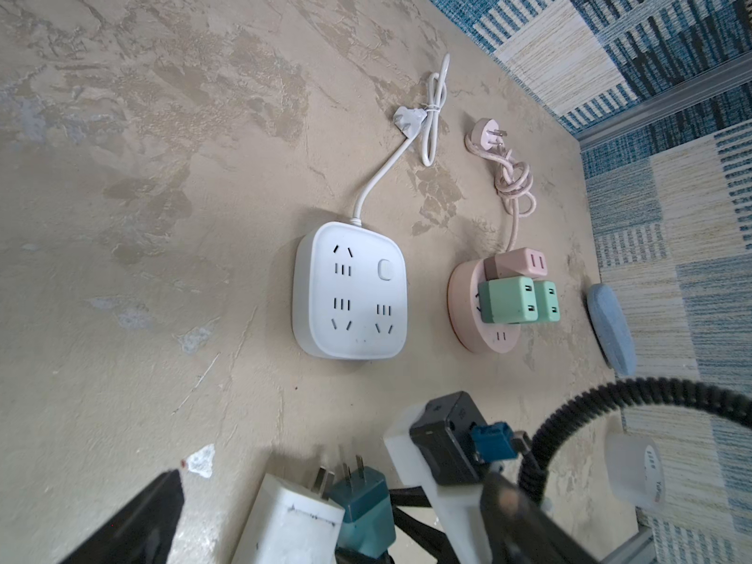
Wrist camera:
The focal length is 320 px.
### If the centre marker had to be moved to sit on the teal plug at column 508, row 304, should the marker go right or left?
Right.

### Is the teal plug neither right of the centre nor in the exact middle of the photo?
No.

